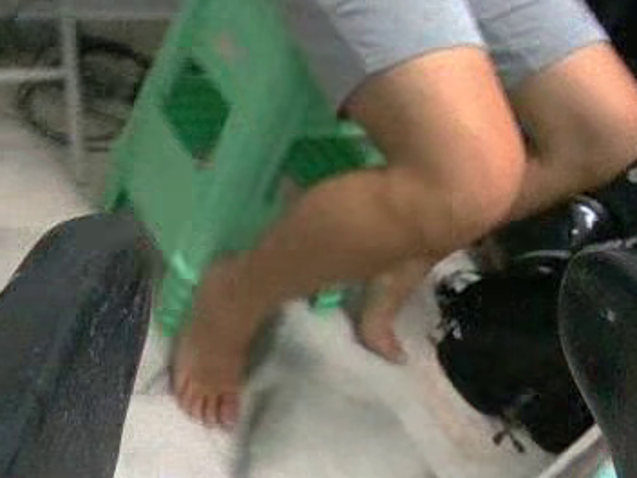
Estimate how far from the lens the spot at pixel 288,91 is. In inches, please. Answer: Roughly 33.9in.
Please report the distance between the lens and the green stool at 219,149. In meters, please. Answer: Estimated at 0.937m.
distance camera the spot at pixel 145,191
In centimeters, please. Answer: It's 106.3cm away.
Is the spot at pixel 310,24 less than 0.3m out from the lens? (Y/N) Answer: N.
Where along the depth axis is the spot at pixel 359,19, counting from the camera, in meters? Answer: It's 0.705m away.
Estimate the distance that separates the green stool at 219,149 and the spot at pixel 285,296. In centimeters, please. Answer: Approximately 21.7cm.
